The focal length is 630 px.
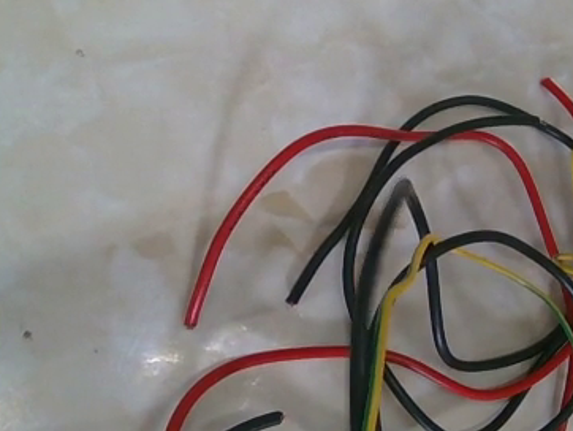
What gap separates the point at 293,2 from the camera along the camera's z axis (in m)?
0.195

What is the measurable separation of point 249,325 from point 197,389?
21 millimetres

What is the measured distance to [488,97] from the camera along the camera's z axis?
0.211 metres

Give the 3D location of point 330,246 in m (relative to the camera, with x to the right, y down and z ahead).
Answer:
(0.013, 0.009, 0.179)

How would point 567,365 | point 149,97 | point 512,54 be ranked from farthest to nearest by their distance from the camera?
point 512,54 > point 567,365 > point 149,97

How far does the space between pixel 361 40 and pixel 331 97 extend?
2.4 cm

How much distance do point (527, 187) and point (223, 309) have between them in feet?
0.358

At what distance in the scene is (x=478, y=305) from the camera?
0.192 meters

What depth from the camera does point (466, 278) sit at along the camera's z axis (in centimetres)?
19.2

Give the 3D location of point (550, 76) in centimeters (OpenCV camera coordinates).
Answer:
(9.7, -5.1, 22.2)

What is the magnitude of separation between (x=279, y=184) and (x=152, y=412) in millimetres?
70

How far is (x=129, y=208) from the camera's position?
0.547 feet

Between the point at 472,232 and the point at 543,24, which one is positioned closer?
the point at 472,232

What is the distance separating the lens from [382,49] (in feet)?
0.661

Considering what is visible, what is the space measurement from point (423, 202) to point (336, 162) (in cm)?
3.1

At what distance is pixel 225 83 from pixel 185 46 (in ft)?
0.048

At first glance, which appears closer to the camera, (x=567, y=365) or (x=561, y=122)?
(x=567, y=365)

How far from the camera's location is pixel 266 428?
16.4 centimetres

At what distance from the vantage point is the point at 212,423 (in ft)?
0.527

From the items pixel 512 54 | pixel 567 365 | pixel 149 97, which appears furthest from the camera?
pixel 512 54

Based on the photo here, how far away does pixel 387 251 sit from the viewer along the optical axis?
7.32 inches

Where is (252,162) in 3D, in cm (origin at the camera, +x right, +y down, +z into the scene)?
(-0.9, -1.5, 18.0)

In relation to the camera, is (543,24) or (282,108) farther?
(543,24)
